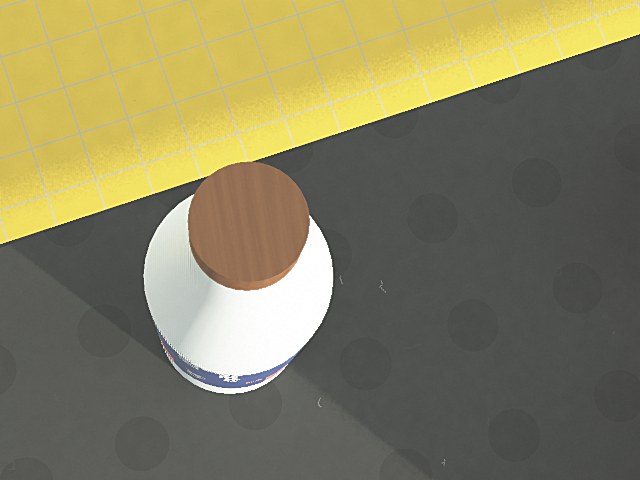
What distance separates the bottle seen at x=238, y=278 from the camera?
A: 20 centimeters B: 46 centimeters C: 14 centimeters D: 31 centimeters
D: 31 centimeters
Is point x=239, y=374 or is point x=202, y=237 the farther one from the camera?
A: point x=239, y=374 B: point x=202, y=237
A: point x=239, y=374
what depth is point x=238, y=319 at
A: 37 centimeters B: 71 centimeters
A: 37 centimeters
What's the length of the vector from the bottle seen at x=238, y=278 to point x=243, y=19?
A: 61 centimeters B: 497 centimeters C: 123 centimeters D: 247 centimeters
C: 123 centimeters
Estimate how far from the lens point x=297, y=341 is.
A: 65 centimeters B: 39 centimeters
B: 39 centimeters
i need the depth for point x=80, y=354
A: 53 centimeters B: 28 centimeters
A: 53 centimeters
Find the distance between point x=243, y=19 and the camera.
A: 150 centimeters B: 228 centimeters
A: 150 centimeters
